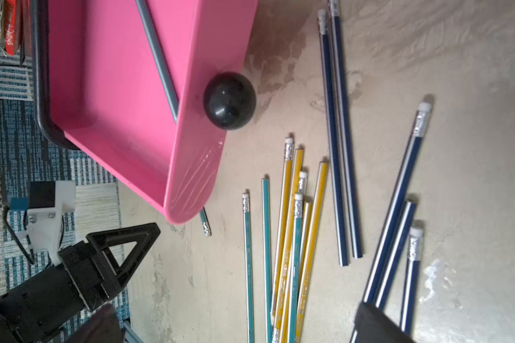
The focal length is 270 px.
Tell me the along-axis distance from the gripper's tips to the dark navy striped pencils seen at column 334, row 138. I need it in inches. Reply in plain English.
The remaining forward travel before the fingers are even with the dark navy striped pencils seen at column 334, row 138 is 5.5 in.
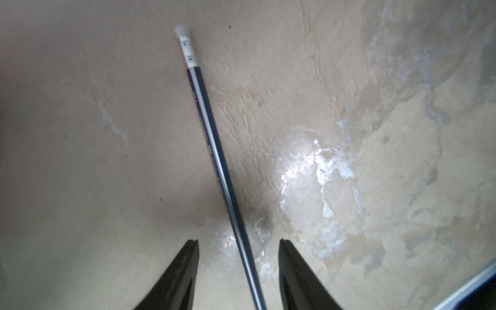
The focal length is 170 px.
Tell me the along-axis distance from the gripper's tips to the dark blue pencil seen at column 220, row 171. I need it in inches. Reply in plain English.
The remaining forward travel before the fingers are even with the dark blue pencil seen at column 220, row 171 is 0.7 in.
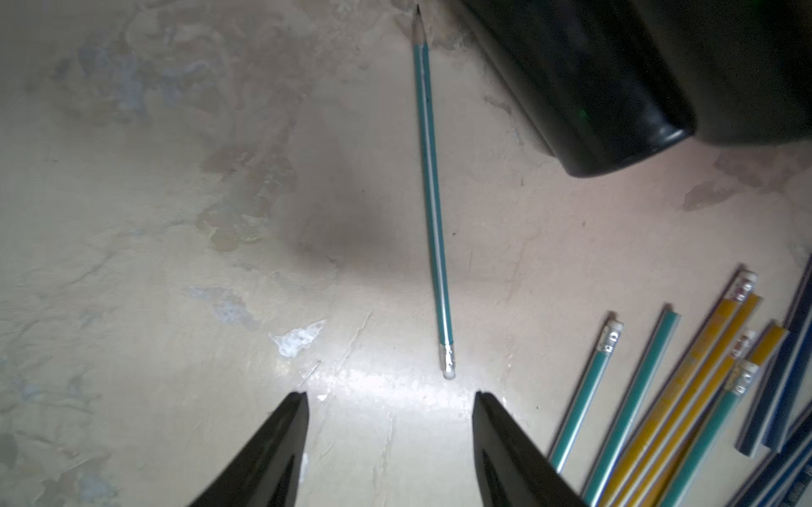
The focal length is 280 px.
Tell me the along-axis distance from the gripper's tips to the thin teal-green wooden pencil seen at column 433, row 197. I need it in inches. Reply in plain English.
The remaining forward travel before the fingers are even with the thin teal-green wooden pencil seen at column 433, row 197 is 3.3 in.
